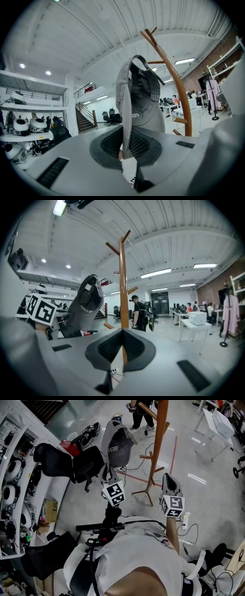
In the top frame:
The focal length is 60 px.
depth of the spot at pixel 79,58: 49 inches
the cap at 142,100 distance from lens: 6 inches
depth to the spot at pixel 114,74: 102 inches
